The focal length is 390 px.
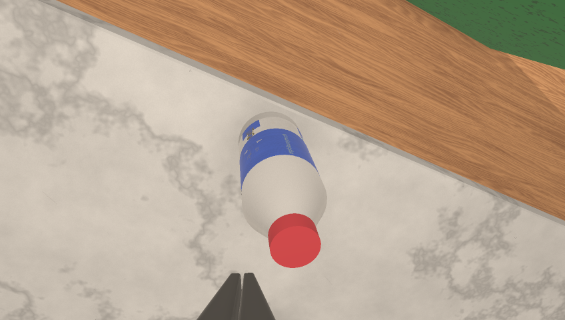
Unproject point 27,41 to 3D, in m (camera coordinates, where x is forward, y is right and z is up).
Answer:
(0.309, -0.201, 0.093)

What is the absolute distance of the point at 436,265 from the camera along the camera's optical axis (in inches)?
18.28

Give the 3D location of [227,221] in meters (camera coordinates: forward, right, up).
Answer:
(0.402, -0.056, -0.063)

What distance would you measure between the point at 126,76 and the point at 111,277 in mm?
218

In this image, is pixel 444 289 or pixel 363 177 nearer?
pixel 363 177

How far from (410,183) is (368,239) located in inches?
3.13

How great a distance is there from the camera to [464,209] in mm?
433

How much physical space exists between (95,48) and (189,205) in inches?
6.46

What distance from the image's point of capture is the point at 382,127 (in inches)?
42.29

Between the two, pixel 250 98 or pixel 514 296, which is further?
pixel 514 296

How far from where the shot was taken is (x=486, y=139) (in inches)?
44.52

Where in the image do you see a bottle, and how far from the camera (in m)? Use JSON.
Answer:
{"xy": [281, 188], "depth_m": 0.247}

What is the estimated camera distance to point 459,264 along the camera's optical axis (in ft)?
1.535

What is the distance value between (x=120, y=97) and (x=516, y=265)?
48.5cm

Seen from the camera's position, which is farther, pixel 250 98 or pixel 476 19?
pixel 476 19

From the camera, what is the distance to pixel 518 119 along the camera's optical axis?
1.115 meters

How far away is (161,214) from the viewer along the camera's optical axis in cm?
39.0

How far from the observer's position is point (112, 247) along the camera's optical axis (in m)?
0.399
